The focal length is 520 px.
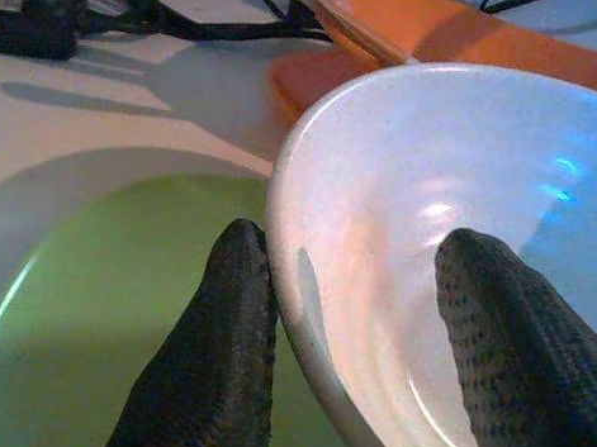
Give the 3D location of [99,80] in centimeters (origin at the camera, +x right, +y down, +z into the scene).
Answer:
(-11.6, -8.3, 29.5)

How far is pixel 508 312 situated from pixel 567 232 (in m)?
0.112

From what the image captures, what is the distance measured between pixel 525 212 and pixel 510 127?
29 mm

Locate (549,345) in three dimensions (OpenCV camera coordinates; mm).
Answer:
(32, 16, 63)

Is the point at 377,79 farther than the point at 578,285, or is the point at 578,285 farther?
the point at 578,285

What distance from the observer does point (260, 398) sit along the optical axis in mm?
67

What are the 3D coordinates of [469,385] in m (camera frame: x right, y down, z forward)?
(0.028, 0.026, 0.081)

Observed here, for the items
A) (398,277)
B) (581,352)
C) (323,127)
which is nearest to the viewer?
(581,352)

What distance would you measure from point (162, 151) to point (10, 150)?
0.214 ft

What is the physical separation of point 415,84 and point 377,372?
82 millimetres

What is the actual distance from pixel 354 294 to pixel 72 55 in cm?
25.8

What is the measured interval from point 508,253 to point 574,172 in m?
0.099

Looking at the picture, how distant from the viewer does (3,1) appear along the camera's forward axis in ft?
0.941

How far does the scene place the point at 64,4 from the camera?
30.0 cm

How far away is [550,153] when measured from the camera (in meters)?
0.163

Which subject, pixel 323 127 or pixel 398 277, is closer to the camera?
pixel 323 127

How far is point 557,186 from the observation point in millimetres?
165

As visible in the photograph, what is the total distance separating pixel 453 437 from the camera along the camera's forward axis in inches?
4.82

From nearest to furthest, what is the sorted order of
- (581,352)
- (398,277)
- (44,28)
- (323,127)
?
(581,352) → (323,127) → (398,277) → (44,28)

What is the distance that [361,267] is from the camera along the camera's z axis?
137 millimetres

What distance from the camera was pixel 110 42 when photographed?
0.336 m

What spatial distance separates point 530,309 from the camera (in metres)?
0.069

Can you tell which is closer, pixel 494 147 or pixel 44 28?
pixel 494 147
